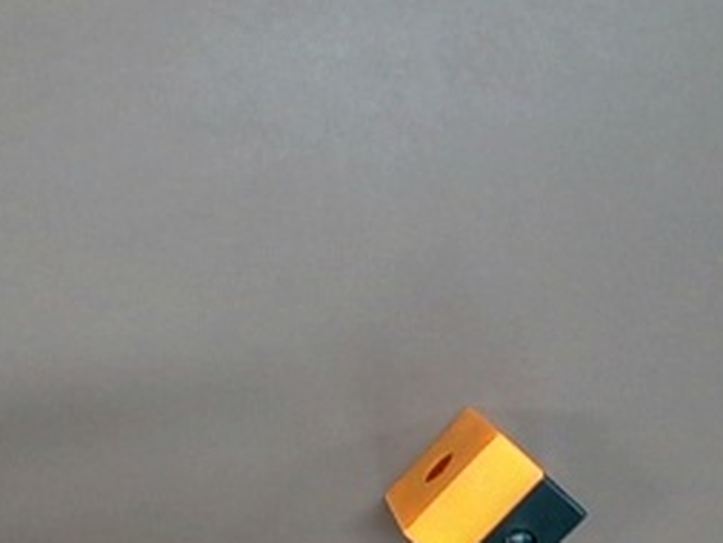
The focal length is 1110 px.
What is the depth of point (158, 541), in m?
0.652
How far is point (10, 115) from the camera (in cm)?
60.2
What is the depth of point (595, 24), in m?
0.589
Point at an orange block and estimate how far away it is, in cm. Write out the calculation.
Position in the image: (475, 472)
Opposite edges: (410, 538), (507, 441)
Apparent size = sqrt((507 - 410)^2 + (538 - 441)^2) = 137 px
True size ≈ 7.0 cm
Distance from the camera = focal length * true size / apparent size = 1110 * 7.0 / 137 = 56.7 cm
